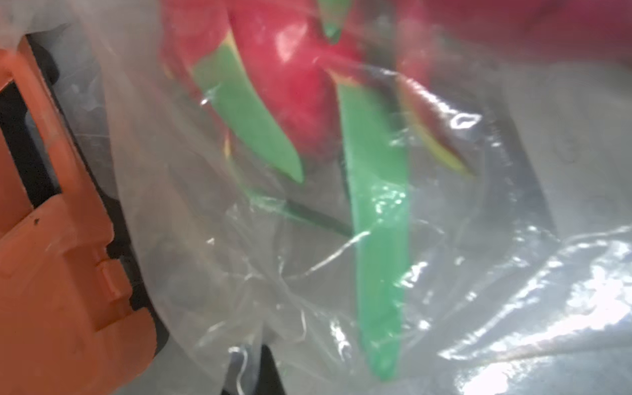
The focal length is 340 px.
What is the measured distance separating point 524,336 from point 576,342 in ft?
0.062

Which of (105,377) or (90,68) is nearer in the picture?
(105,377)

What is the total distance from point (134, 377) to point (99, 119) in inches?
5.85

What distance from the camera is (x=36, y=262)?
13.6cm

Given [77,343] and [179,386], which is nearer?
[77,343]

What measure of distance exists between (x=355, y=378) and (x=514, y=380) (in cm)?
6.9

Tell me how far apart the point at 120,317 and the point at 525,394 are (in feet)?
0.617

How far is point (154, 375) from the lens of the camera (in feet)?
0.616

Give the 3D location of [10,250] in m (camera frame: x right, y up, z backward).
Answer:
(-0.145, -0.024, -0.137)

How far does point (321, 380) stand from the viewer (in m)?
0.181

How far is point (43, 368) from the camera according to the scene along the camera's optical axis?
135mm

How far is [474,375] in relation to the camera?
0.581 feet

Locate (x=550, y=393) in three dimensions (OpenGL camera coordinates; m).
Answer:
(0.099, -0.079, -0.175)

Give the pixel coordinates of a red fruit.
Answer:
[261, 24]

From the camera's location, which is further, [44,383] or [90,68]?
[90,68]

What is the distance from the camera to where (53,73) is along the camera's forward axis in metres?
0.197

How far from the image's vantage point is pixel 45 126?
0.523 feet

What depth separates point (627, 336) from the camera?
17.4 cm
